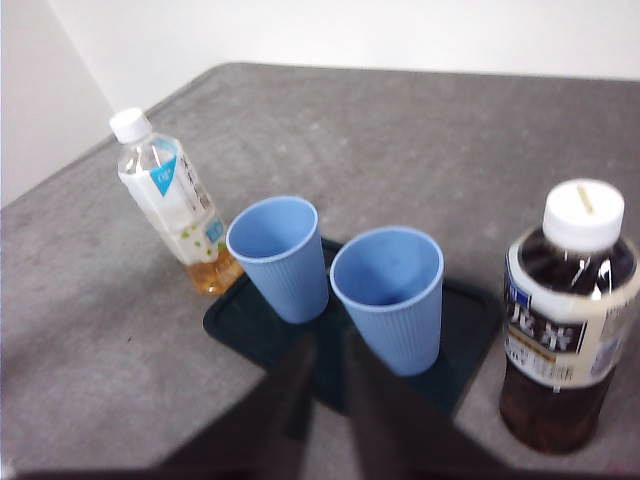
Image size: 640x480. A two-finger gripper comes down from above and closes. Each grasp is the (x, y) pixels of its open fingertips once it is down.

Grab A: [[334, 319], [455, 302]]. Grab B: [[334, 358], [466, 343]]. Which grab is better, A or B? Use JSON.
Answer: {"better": "A", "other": "slips"}

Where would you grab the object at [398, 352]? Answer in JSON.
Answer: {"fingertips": [[334, 303], [449, 278]]}

